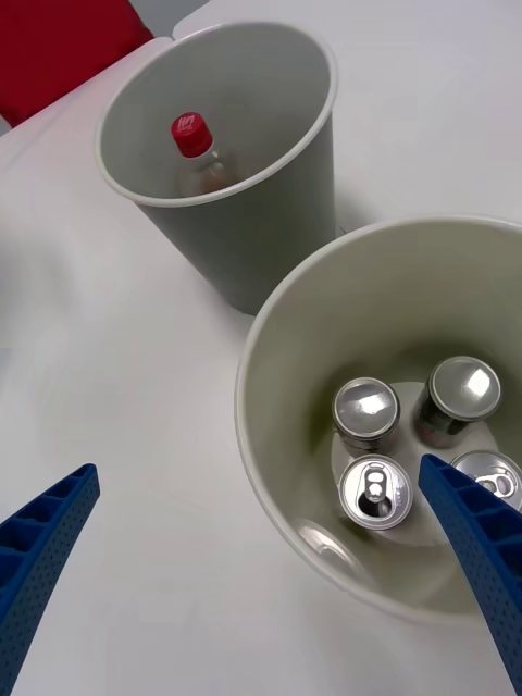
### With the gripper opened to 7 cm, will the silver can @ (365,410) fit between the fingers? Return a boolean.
true

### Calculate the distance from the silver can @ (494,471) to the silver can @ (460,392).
6.0 cm

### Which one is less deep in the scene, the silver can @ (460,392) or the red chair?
the silver can

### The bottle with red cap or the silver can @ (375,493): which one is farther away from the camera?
the bottle with red cap

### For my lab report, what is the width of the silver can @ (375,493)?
5.2 cm

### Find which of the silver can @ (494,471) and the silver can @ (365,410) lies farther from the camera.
the silver can @ (365,410)

